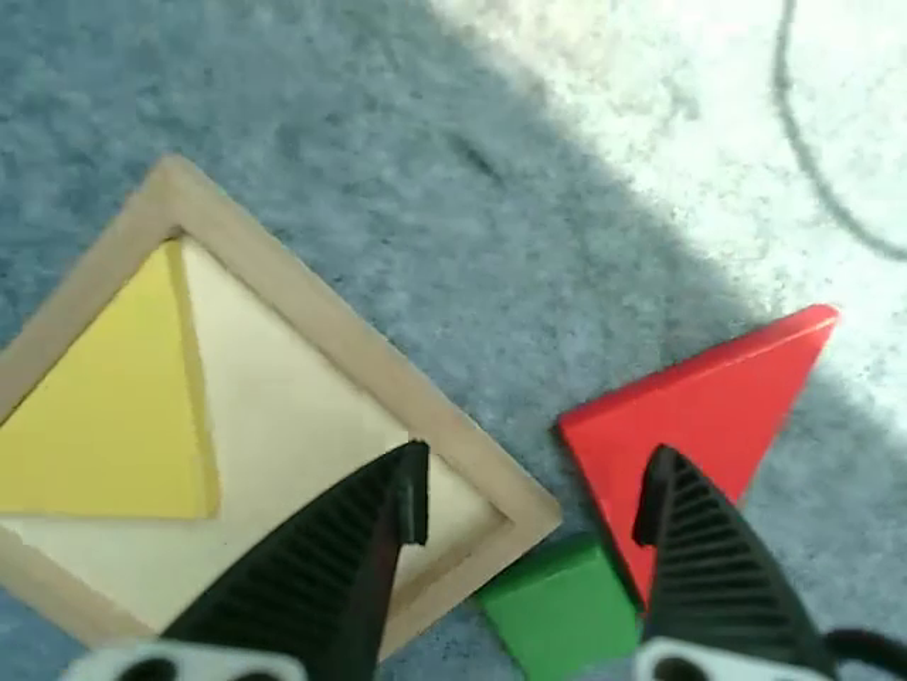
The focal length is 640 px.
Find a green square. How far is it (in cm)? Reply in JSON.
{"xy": [567, 612], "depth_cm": 16.8}
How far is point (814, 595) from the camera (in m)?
0.181
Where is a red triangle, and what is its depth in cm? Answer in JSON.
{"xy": [695, 412], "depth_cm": 15.0}
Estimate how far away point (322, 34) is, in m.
0.131
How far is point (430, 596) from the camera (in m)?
0.169
